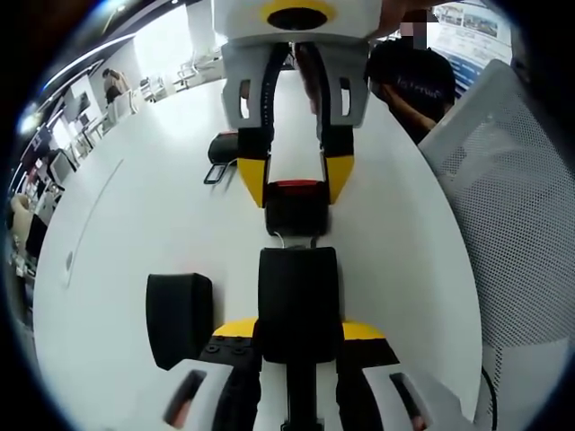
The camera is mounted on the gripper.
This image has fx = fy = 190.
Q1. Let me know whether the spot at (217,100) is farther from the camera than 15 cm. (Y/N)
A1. Y.

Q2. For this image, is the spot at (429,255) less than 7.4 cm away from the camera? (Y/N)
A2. N.

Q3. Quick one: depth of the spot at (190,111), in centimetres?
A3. Maybe 32 cm.

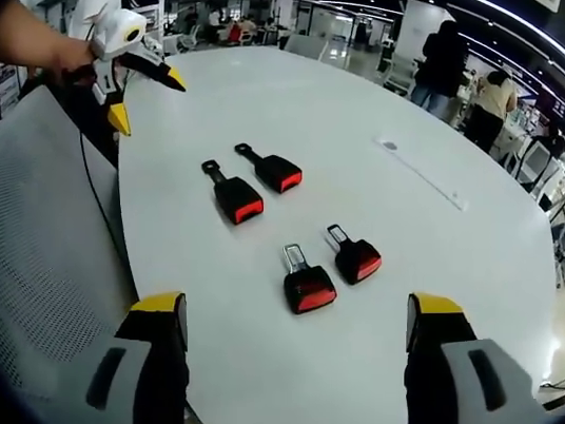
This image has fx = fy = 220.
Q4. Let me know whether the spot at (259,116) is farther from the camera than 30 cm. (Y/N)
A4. Y.

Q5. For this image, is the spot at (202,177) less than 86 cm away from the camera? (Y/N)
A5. Y.

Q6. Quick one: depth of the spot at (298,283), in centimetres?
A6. Maybe 25 cm.

